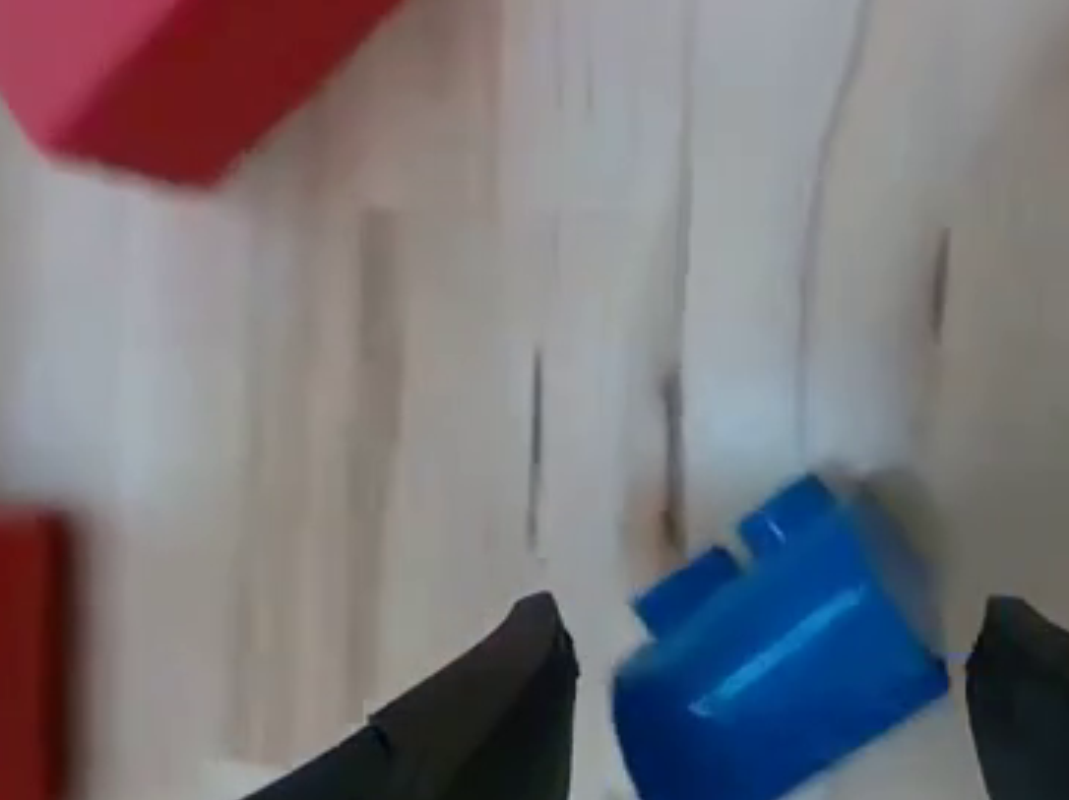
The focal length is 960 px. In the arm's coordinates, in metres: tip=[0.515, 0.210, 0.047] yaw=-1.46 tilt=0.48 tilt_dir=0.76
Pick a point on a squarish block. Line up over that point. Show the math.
Squarish block: at (775, 662)
Going straight down, the gripper lands at: (767, 651)
Offset right in the image ≈ 0.001 m
Offset up in the image ≈ 0.000 m
Image right, in the arm's axes = (cos(yaw), sin(yaw)) = (cos(-1.46), sin(-1.46)) = (0.111, -0.994)
Image up, in the arm's axes = (-sin(yaw), cos(yaw)) = (0.994, 0.111)
Move = offset right × image right + offset up × image up = 0.001 × (0.111, -0.994) + 0.000 × (0.994, 0.111) = (0.000, -0.001) m
Target = tip + move = (0.515, 0.210) + (0.000, -0.001) = (0.515, 0.209) m
Length of the move = √(0.000² + (-0.001)²) = 0.001 m
Lined up to begin with (within 0.02 m)? 0.001 < 0.02, so yes
